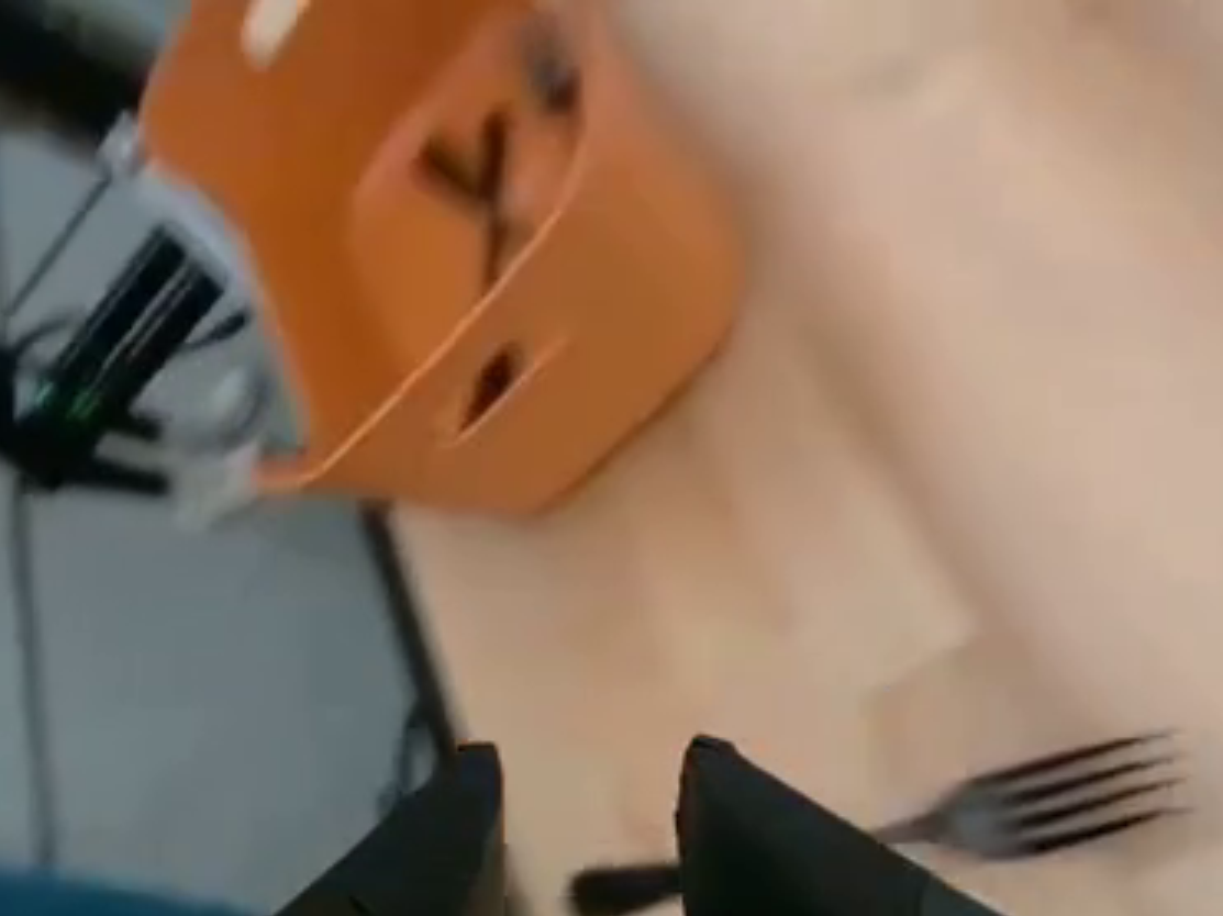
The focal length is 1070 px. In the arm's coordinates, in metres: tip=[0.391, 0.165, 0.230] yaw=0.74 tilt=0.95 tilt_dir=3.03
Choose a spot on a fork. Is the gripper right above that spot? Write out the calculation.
Fork: at (1076, 795)
Going straight down, the gripper lands at: (1155, 873)
Offset right in the image ≈ -0.016 m
Offset up in the image ≈ 0.021 m
Image right, in the arm's axes = (cos(yaw), sin(yaw)) = (cos(0.74), sin(0.74)) = (0.738, 0.674)
Image up, in the arm's axes = (-sin(yaw), cos(yaw)) = (-0.674, 0.738)
Move = offset right × image right + offset up × image up = -0.016 × (0.738, 0.674) + 0.021 × (-0.674, 0.738) = (-0.026, 0.005) m
Target = tip + move = (0.391, 0.165) + (-0.026, 0.005) = (0.365, 0.170) m
Distance to move = √((-0.026)² + 0.005²) = 0.026 m
Lined up (within 0.02 m)? 0.026 ≥ 0.02, so no
